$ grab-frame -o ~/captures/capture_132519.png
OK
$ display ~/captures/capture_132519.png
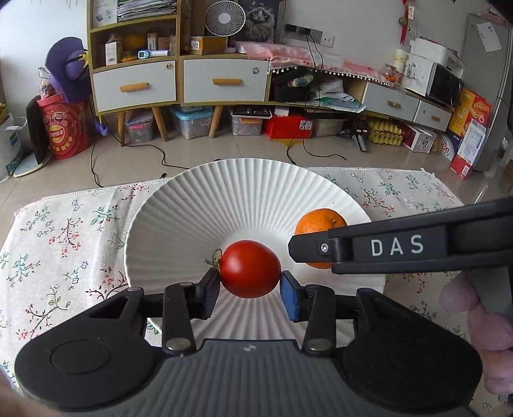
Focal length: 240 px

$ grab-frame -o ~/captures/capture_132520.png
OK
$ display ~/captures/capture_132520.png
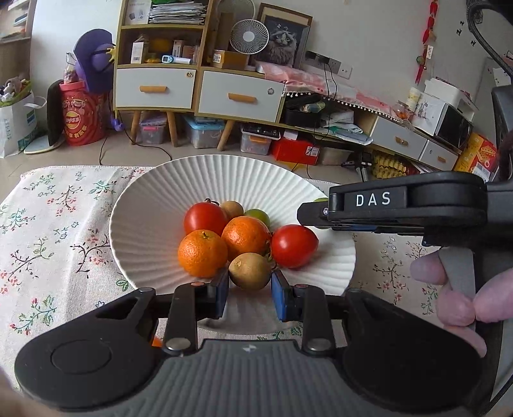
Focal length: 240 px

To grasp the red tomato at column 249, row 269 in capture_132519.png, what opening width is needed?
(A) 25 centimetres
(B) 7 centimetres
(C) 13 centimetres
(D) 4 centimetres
D
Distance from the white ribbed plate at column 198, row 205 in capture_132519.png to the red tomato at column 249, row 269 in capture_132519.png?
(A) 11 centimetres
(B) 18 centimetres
A
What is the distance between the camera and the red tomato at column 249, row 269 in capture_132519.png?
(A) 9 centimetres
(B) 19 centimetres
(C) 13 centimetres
C
